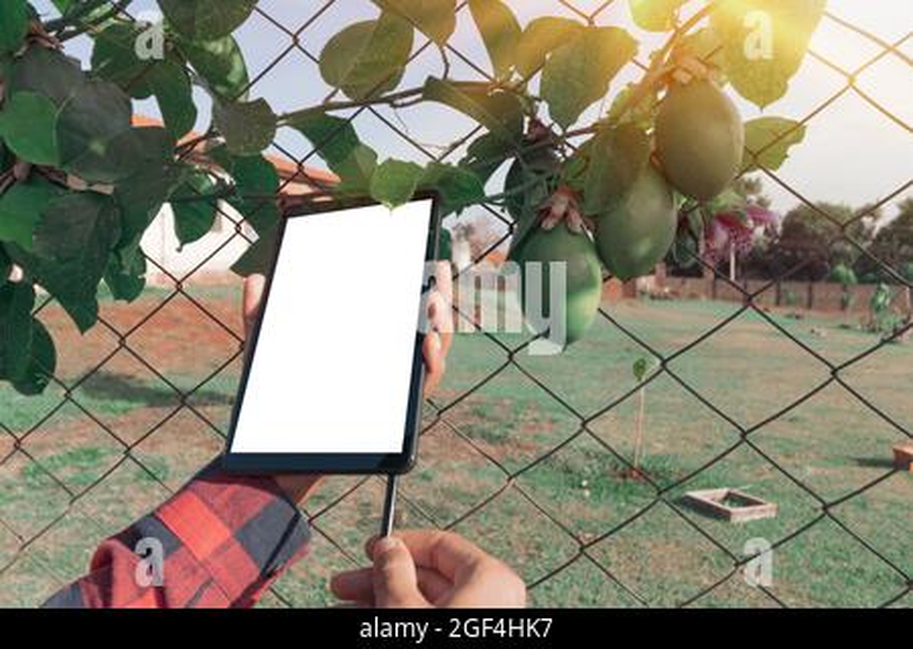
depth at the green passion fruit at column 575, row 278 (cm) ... 113.3
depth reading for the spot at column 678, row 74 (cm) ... 109.0
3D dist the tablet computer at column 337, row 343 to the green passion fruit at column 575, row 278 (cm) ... 18.0
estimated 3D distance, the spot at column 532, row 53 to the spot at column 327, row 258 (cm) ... 21.1
